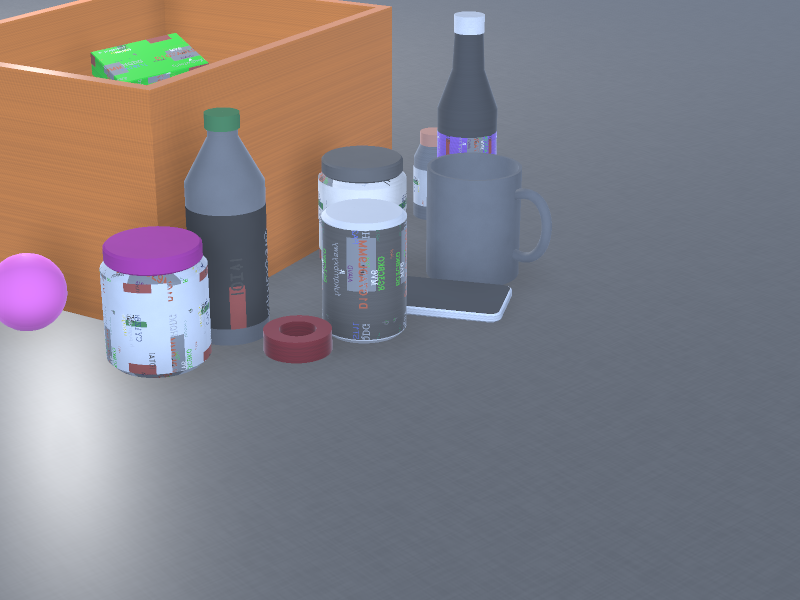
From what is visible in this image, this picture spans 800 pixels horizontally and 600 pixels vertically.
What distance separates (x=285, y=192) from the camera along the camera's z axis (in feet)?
4.66

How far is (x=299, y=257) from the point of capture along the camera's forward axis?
146.6cm

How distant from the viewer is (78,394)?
3.893 ft

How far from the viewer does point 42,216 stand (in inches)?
51.92

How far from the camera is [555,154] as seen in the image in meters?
1.80

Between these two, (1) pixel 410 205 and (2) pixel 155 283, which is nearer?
(2) pixel 155 283

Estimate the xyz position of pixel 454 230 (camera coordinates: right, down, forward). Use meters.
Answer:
(0.051, -0.065, 1.382)

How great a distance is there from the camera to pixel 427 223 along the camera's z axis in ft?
4.64

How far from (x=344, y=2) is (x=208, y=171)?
0.40 metres

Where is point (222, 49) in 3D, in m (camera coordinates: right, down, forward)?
(-0.197, -0.278, 1.642)

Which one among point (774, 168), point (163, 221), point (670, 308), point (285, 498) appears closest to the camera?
point (285, 498)

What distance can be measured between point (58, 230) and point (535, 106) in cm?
87.2

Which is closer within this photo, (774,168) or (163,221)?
(163,221)

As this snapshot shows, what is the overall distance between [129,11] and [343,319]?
0.53 m

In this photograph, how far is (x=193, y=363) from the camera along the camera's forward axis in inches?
48.02

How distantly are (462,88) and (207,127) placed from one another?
1.051ft

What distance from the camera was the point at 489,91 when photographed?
1.46 meters
